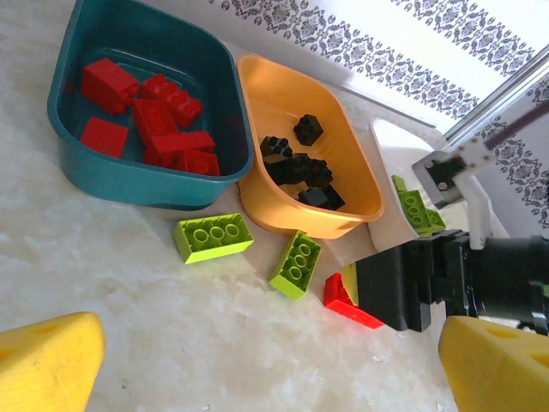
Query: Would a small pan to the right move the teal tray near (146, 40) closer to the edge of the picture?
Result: Yes.
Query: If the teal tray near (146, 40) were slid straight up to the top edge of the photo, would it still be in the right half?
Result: No.
